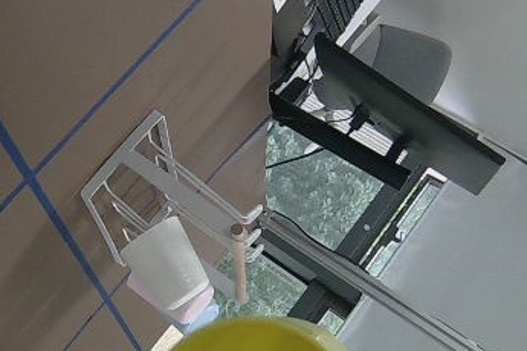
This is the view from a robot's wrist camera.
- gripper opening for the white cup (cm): 7
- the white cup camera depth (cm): 75
